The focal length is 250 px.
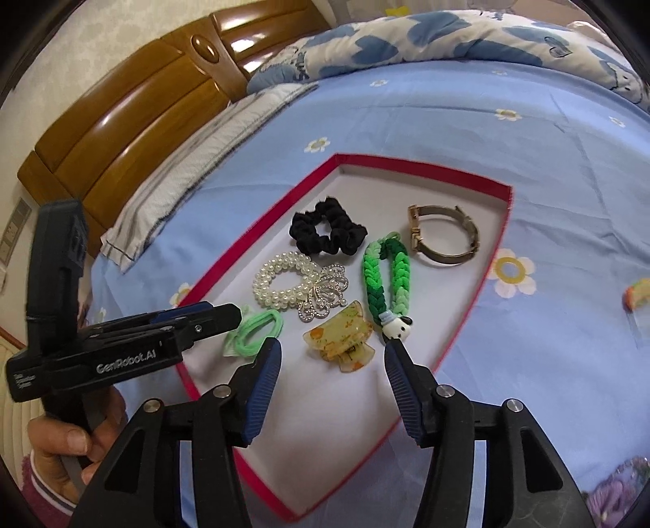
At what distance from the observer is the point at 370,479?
111 millimetres

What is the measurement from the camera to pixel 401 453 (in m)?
0.115

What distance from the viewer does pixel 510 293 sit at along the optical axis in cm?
14.3

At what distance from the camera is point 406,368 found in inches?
3.63

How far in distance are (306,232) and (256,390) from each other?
0.168 m

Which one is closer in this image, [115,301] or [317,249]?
[317,249]

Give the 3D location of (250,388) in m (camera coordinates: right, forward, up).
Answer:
(-0.029, 0.081, -0.039)

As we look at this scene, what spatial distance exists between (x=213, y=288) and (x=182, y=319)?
0.109 metres

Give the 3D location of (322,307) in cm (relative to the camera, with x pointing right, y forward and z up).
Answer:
(-0.6, 18.9, -2.1)

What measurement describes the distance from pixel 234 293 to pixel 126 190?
2.637 ft

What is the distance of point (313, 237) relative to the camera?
0.715ft

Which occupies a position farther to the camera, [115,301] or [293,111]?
[293,111]

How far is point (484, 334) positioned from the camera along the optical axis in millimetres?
137

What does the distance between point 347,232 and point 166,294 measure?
0.254 metres

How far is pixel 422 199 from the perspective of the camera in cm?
22.2

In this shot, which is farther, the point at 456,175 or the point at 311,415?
the point at 456,175

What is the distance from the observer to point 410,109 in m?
0.339

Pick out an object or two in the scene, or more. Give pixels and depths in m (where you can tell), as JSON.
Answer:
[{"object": "gold watch", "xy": [445, 236], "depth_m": 0.190}, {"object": "wooden headboard", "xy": [134, 122]}, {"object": "silver butterfly", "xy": [293, 284], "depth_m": 0.216}, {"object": "light green hair tie", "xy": [254, 331]}, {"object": "black scrunchie", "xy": [327, 230]}, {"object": "panda charm", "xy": [390, 280], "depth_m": 0.184}]
